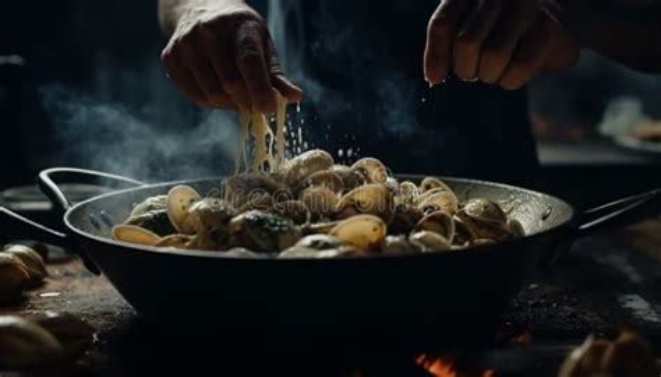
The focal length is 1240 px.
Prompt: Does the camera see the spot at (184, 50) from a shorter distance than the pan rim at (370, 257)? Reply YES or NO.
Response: NO

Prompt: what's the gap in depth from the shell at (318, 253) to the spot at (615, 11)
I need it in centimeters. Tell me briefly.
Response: 39.6 cm.

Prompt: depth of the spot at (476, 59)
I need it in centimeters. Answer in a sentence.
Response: Its depth is about 105.5 cm.

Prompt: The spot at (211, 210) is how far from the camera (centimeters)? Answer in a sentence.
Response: It's 102.4 cm away.

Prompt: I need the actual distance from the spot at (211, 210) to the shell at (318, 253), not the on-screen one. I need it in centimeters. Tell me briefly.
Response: Close to 12.7 cm.

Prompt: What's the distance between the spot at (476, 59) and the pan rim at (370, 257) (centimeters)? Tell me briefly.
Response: About 24.5 cm.

